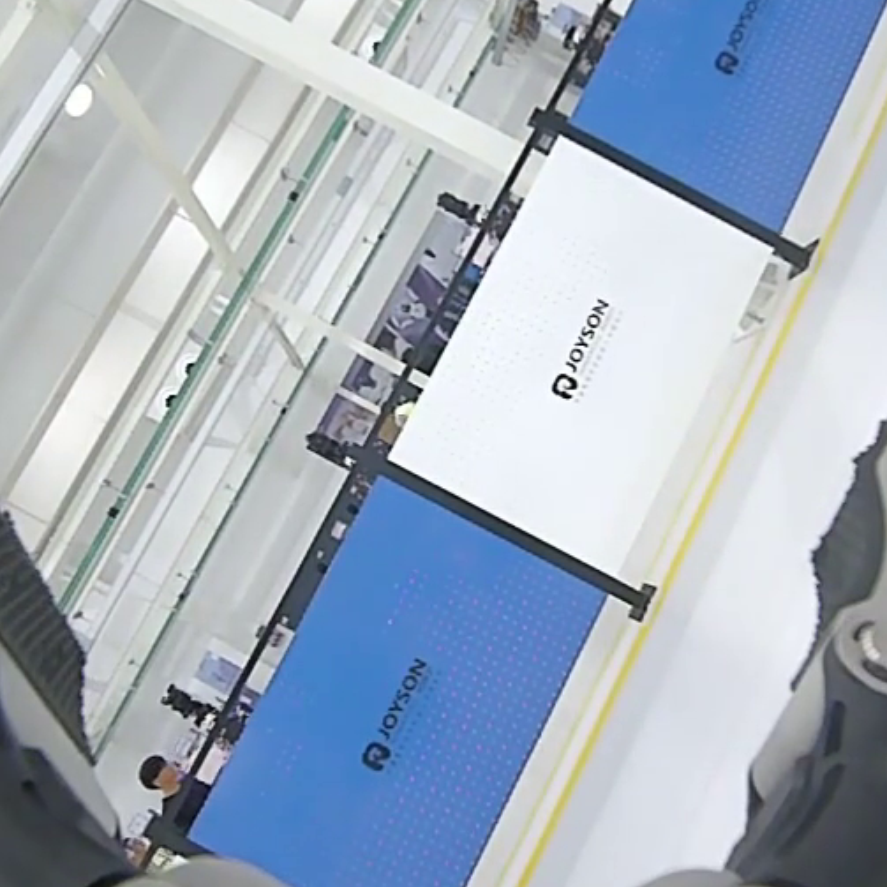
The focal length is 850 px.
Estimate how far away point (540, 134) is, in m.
3.212
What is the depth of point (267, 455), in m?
6.022
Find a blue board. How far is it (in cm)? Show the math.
Pixel: (367, 782)
Edges: (286, 658), (518, 774)
Span in pixels = sqrt((518 - 286)**2 + (774 - 658)**2) = 259 px
Real span ~ 85.7 cm
Depth = focal length * real span / span in pixels = 850 * 85.7 / 259 = 281.3 cm
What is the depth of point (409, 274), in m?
5.738
